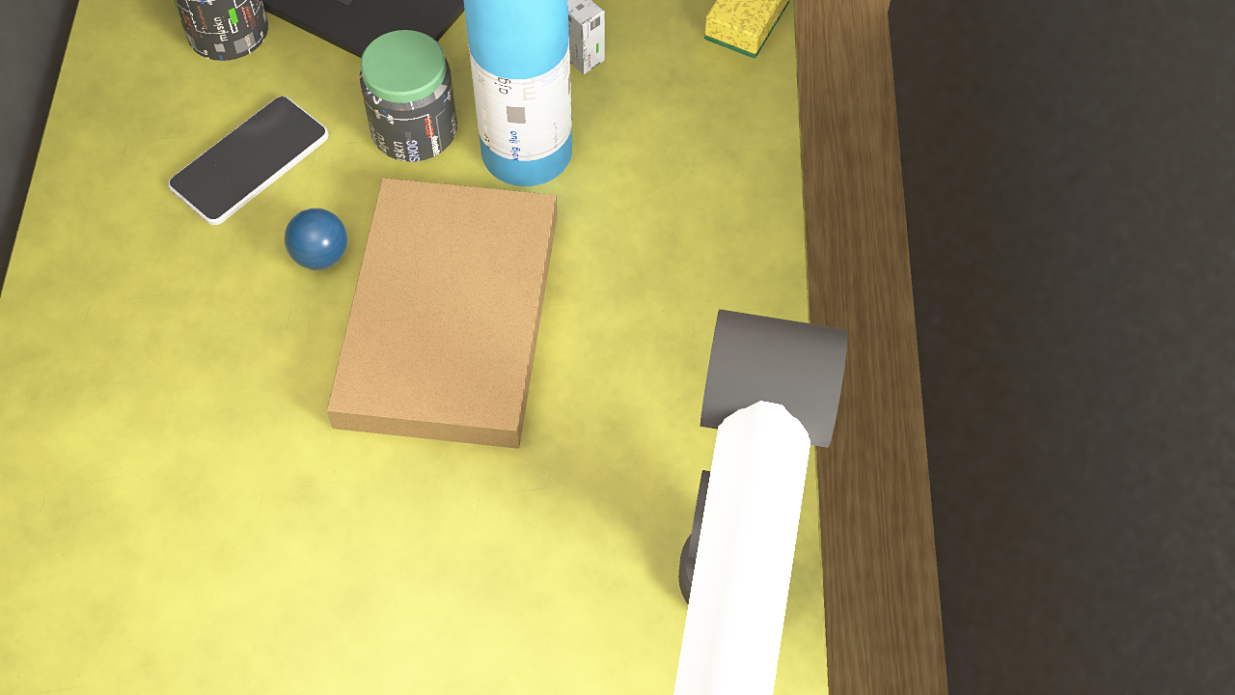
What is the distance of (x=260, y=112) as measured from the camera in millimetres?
1476

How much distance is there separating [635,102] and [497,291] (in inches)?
10.79

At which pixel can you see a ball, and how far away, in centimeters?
(315,238), 135.0 centimeters

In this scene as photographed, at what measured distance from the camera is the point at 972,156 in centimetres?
192.0

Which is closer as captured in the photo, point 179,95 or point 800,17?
point 179,95

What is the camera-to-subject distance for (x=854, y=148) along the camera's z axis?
2434 mm

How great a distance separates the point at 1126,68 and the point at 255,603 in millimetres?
871

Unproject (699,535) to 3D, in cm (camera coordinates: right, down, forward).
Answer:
(6.0, 13.8, 111.7)

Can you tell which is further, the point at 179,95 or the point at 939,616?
the point at 939,616

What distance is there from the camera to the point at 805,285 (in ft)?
4.561

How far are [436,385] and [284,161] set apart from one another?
30.5cm

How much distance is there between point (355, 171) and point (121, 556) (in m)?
0.425

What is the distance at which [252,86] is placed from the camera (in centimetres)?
150.3

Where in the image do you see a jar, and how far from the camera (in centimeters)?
[408,96], 137.3 centimeters

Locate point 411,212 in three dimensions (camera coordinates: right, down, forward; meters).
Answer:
(-0.188, -0.123, 1.385)

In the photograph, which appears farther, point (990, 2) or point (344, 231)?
point (990, 2)

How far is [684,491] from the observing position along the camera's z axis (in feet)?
4.218

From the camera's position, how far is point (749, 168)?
1.456 metres

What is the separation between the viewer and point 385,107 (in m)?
1.385
